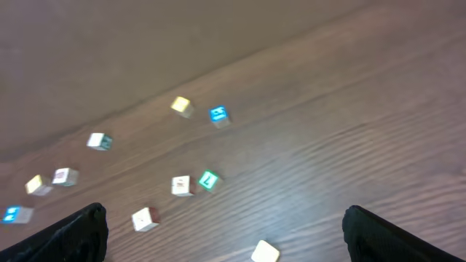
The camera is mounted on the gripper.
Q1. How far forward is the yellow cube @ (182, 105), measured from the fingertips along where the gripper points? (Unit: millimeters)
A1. It's 392 millimeters.

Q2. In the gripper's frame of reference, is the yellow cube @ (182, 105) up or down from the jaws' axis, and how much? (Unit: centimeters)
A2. Shift 8.6 centimeters down.

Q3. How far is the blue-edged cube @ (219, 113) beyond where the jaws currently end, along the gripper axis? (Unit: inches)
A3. 14.0 inches in the pointing direction.

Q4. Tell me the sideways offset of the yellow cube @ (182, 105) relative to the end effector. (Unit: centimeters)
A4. Estimate: 10.3 centimeters left.

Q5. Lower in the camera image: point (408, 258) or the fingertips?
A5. Point (408, 258) is lower in the camera image.

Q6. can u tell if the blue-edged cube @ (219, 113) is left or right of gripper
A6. I'm going with left.

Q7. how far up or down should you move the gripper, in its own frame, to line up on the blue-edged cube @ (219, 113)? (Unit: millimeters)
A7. You'd move 90 millimeters down.

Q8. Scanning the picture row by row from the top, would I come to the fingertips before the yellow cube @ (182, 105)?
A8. No.

